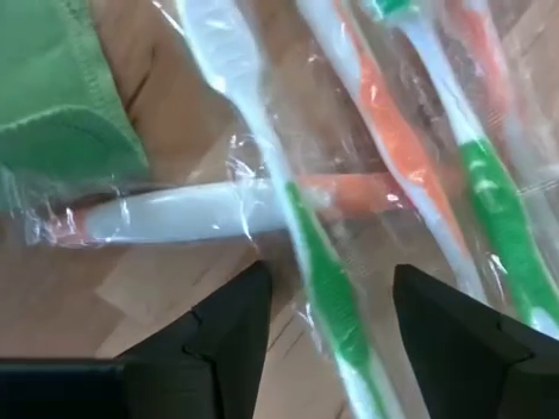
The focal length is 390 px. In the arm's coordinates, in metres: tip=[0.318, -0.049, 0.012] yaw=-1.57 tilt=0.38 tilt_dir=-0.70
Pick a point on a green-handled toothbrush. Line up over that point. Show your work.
Green-handled toothbrush: at (321, 268)
Spot straight below the gripper: (330, 284)
Gap right in the picture ≈ -0.007 m
Gap up in the picture ≈ 0.008 m
Picture right, in the arm's axes = (cos(yaw), sin(yaw)) = (cos(-1.57), sin(-1.57)) = (0.001, -1.000)
Picture up, in the arm's axes = (-sin(yaw), cos(yaw)) = (1.000, 0.001)
Move = gap right × picture right + gap up × picture up = -0.007 × (0.001, -1.000) + 0.008 × (1.000, 0.001) = (0.008, 0.007) m
Goal = tip + move = (0.318, -0.049) + (0.008, 0.007) = (0.326, -0.042) m
Length of the move = √(0.008² + 0.007²) = 0.011 m
Lined up to begin with (within 0.02 m)? 0.011 < 0.02, so yes
